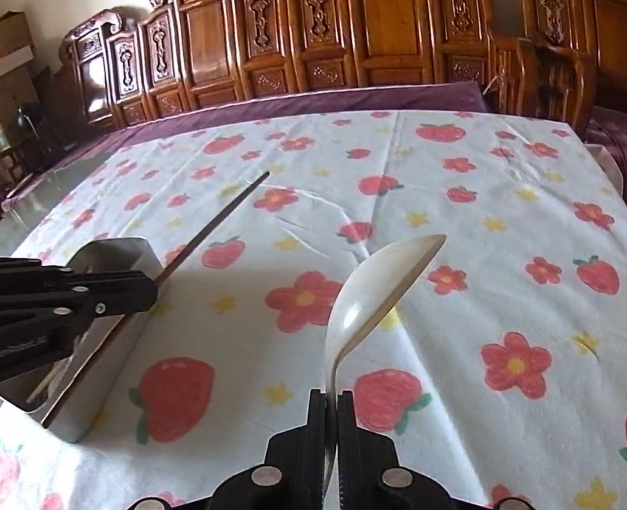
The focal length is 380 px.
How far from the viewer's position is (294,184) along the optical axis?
0.486 meters

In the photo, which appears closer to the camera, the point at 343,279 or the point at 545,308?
the point at 545,308

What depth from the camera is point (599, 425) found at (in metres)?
0.179

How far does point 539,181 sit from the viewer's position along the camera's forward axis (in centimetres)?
41.1

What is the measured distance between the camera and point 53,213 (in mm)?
661

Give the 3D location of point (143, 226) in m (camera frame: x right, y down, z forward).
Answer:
(-0.241, -0.047, 0.494)

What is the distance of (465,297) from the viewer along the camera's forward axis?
0.290 meters

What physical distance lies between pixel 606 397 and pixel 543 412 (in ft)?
0.184

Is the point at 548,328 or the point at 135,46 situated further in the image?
the point at 135,46

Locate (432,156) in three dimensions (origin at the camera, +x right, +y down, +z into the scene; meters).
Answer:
(0.161, -0.139, 0.489)

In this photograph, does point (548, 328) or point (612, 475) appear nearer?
point (612, 475)

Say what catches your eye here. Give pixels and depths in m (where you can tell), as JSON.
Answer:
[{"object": "chopstick", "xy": [195, 245]}, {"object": "grey metal tray", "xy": [114, 350]}, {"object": "white spoon", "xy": [375, 280], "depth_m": 0.132}]

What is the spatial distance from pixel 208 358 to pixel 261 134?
0.486 m

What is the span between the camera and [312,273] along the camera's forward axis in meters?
0.346

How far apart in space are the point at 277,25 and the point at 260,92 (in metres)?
0.277

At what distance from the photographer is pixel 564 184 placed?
0.399 m

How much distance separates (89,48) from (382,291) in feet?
6.763

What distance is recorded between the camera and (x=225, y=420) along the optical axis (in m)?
0.244
